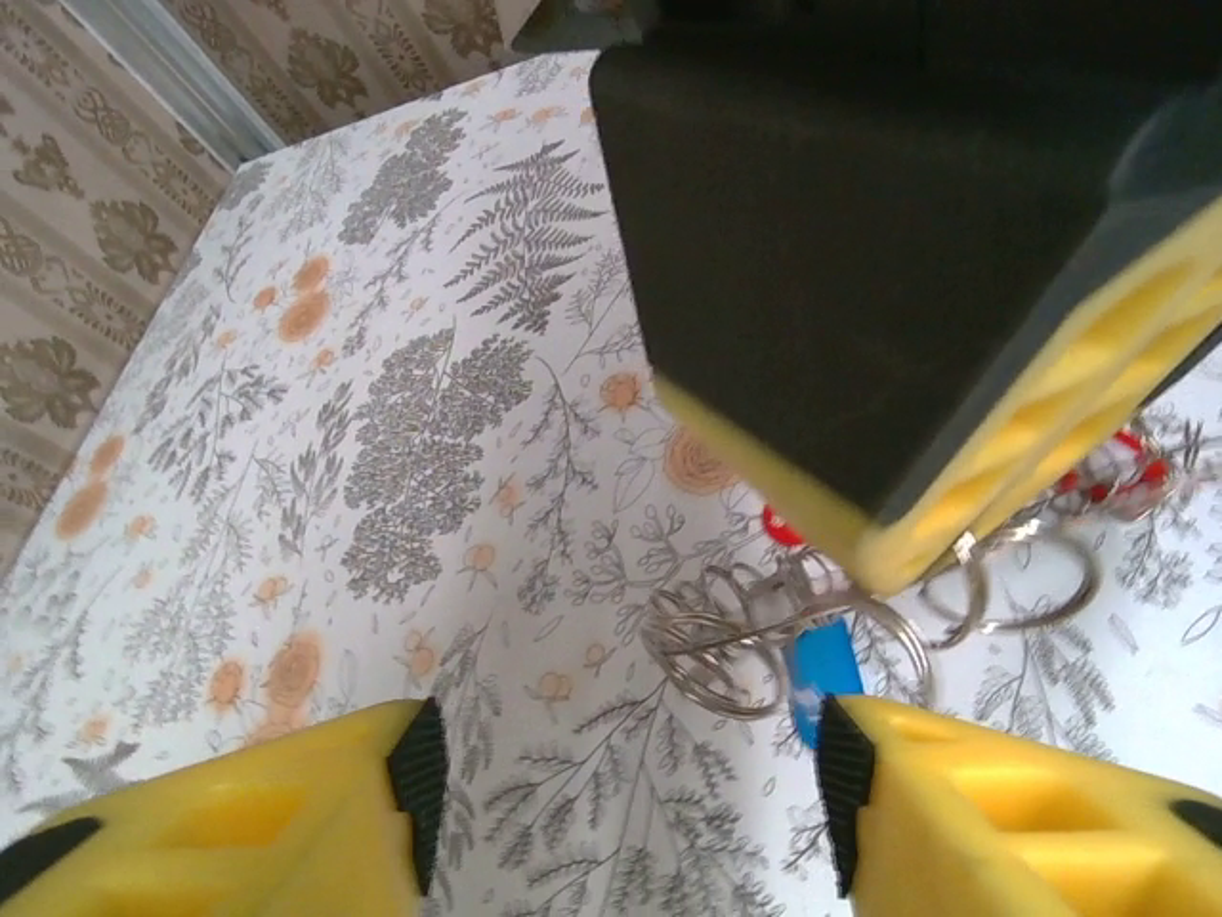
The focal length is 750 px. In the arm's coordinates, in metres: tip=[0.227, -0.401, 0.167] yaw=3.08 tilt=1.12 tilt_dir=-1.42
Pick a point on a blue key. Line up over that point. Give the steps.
Blue key: at (825, 673)
Spot straight below the gripper: (848, 871)
Error right in the image ≈ 0.004 m
Error up in the image ≈ 0.051 m
Image right, in the arm's axes = (cos(yaw), sin(yaw)) = (cos(3.08), sin(3.08)) = (-0.998, 0.062)
Image up, in the arm's axes = (-sin(yaw), cos(yaw)) = (-0.062, -0.998)
Move = error right × image right + error up × image up = 0.004 × (-0.998, 0.062) + 0.051 × (-0.062, -0.998) = (-0.007, -0.051) m
Goal = tip + move = (0.227, -0.401) + (-0.007, -0.051) = (0.220, -0.452) m
Distance to move = √((-0.007)² + (-0.051)²) = 0.051 m
Lined up before the move (within 0.02 m)? 0.051 ≥ 0.02, so no
